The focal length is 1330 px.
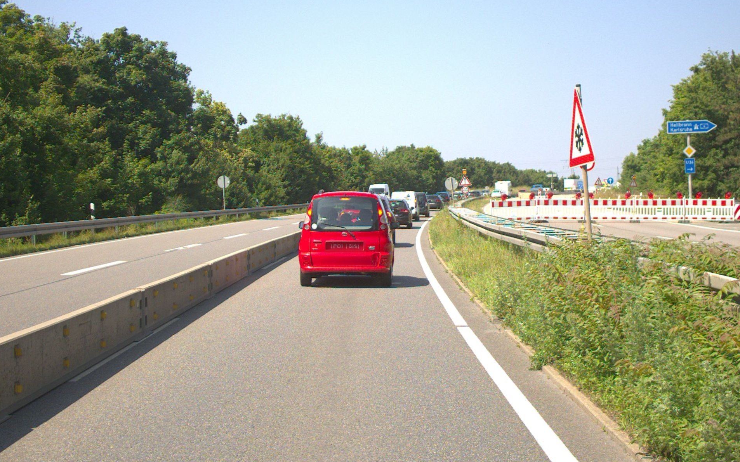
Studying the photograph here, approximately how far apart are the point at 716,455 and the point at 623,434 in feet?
7.91

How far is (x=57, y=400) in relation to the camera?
9992 mm

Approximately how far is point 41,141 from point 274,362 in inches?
1900

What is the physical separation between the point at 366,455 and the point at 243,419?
62.0 inches

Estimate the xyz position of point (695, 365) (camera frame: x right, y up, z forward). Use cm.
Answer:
(176, -72, 718)

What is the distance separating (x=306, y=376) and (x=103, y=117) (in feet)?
194

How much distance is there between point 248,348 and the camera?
13.5m

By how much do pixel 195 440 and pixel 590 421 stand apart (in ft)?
8.91

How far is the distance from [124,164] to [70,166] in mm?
8163

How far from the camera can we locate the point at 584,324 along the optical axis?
997 cm

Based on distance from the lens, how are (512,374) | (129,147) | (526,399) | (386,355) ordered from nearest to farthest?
(526,399), (512,374), (386,355), (129,147)

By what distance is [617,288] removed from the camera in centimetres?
1124

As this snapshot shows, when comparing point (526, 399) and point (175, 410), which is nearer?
point (175, 410)

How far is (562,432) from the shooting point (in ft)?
28.4

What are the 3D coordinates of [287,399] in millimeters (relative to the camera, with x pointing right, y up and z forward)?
(-629, -1272, 10098)

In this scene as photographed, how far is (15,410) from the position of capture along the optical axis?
9.08m

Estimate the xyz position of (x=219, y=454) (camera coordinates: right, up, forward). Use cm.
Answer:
(-89, -132, 791)

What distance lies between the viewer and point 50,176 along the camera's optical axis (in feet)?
193

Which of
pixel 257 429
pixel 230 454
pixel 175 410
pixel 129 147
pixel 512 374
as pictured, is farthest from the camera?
pixel 129 147

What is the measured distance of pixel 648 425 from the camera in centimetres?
790

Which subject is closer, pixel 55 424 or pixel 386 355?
pixel 55 424

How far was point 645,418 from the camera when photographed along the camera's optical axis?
790 centimetres

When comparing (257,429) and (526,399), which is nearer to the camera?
(257,429)
